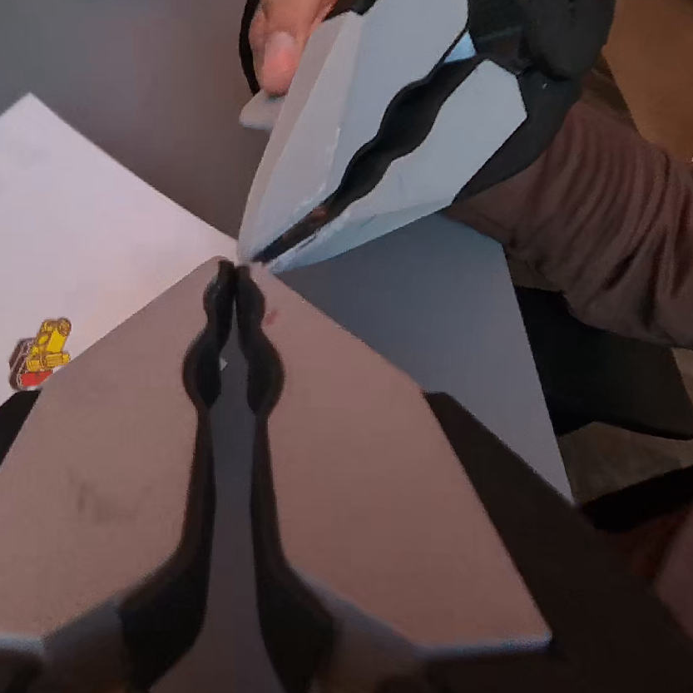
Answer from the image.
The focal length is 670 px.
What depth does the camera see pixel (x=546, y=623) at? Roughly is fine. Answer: About 7 cm.
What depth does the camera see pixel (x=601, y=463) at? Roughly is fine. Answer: About 159 cm.
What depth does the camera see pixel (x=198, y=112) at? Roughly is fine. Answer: About 29 cm.
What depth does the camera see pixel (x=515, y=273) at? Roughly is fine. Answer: About 47 cm.
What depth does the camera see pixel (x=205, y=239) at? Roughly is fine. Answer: About 25 cm.
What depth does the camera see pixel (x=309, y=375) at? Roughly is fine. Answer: About 10 cm.
